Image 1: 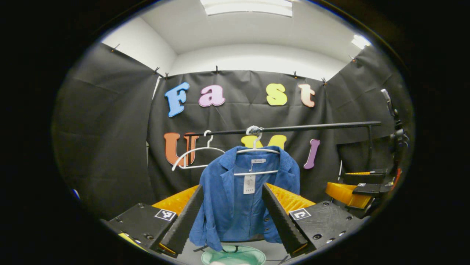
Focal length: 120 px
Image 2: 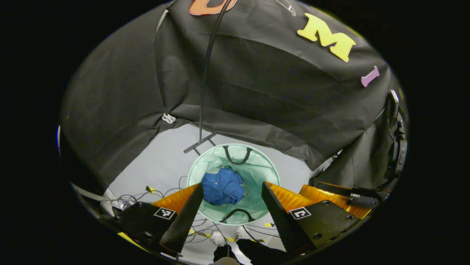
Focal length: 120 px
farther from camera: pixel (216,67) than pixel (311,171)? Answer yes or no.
no
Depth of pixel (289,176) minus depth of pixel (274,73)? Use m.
Relative to the camera, pixel (289,176) is deeper than pixel (274,73) by 0.354 metres.
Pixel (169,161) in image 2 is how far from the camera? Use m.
The distance from the camera to pixel (169,161) in image 2 is 0.781 metres.
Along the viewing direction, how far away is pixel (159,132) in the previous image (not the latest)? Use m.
From where the picture was taken, pixel (159,132) in the previous image (not the latest) is about 0.814 metres away.
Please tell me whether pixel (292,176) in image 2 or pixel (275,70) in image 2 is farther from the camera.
Depth comparison of pixel (292,176) in image 2 and pixel (275,70) in image 2: the farther is pixel (292,176) in image 2.
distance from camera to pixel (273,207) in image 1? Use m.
Pixel (273,207) in image 1 is at a depth of 0.098 metres.
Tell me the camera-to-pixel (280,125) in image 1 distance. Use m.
The z-distance from the camera to pixel (280,125) in image 1 is 0.818 metres.
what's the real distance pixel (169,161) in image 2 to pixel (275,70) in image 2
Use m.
Measured in 3D, the distance from pixel (169,161) in image 2 to pixel (275,70) in image 2 is 0.970 metres.
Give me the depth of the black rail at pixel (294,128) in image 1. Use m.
The black rail at pixel (294,128) in image 1 has a depth from the camera of 0.309 metres.
